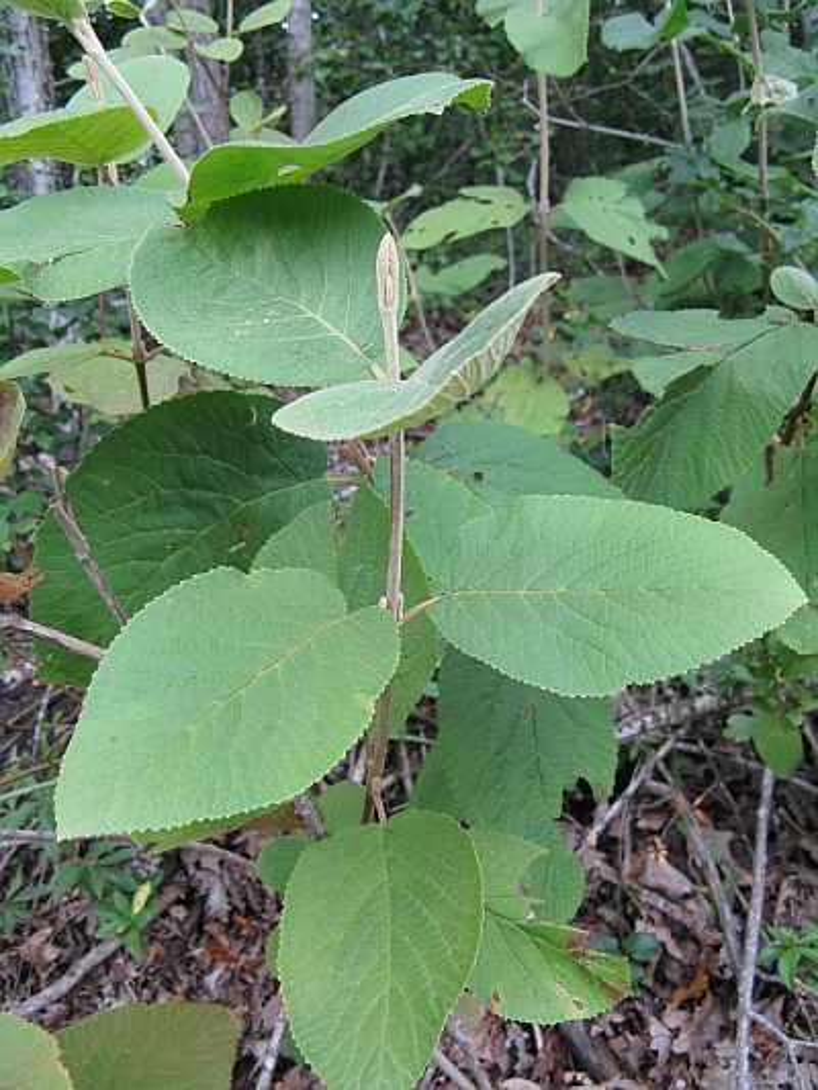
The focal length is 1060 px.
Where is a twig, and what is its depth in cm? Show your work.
Pixel: (710, 876)
Opposite edges: (661, 761), (739, 976)
Apparent size = sqrt((739 - 661)^2 + (976 - 761)^2) = 229 px
Real size ≈ 14.2 cm
Depth = focal length * real size / apparent size = 1060 * 14.2 / 229 = 65.7 cm
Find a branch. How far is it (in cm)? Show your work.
Pixel: (84, 551)
Opposite edges: (54, 471), (121, 624)
Apparent size = sqrt((121 - 54)^2 + (624 - 471)^2) = 167 px
Real size ≈ 5.1 cm
Depth = focal length * real size / apparent size = 1060 * 5.1 / 167 = 32.4 cm
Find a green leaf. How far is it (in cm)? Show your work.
Pixel: (606, 592)
Opposite edges: (434, 604), (798, 592)
Apparent size = sqrt((798 - 434)^2 + (604 - 592)^2) = 364 px
Real size ≈ 10.5 cm
Depth = focal length * real size / apparent size = 1060 * 10.5 / 364 = 30.6 cm
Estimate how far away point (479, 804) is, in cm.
42.9
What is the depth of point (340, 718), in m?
0.28
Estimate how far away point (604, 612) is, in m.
0.30
